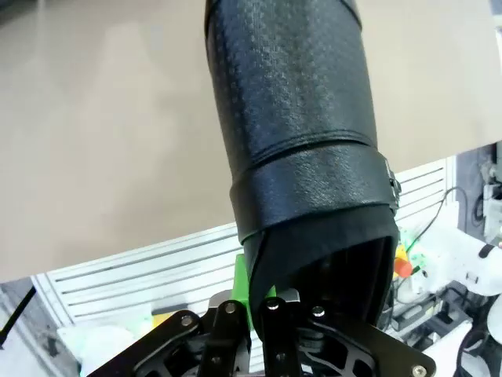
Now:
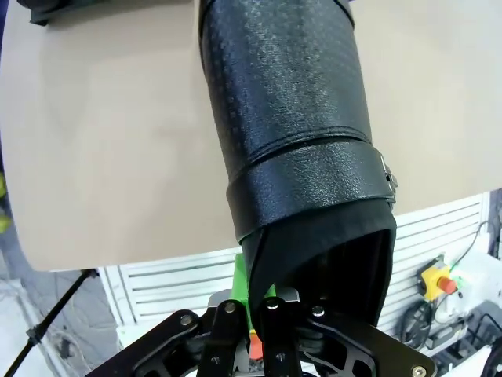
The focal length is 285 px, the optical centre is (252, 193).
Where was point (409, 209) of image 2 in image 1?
hidden
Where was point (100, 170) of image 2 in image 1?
out of view
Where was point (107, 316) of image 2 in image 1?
hidden
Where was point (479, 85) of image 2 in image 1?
[422, 31]
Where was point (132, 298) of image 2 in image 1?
[63, 301]
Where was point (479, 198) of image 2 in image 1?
[443, 163]
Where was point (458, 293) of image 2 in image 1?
[422, 272]
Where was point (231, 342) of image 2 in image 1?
on the gripper
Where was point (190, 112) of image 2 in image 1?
[46, 123]
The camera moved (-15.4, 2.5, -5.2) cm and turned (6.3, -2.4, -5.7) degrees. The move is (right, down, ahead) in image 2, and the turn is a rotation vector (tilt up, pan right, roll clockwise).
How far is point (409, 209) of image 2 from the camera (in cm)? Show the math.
In image 1: hidden, so can't triangulate
Depth by eye ≈ 44.2 cm
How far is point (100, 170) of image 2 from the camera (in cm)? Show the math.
In image 1: out of view, so can't triangulate
Depth by eye ≈ 34.0 cm
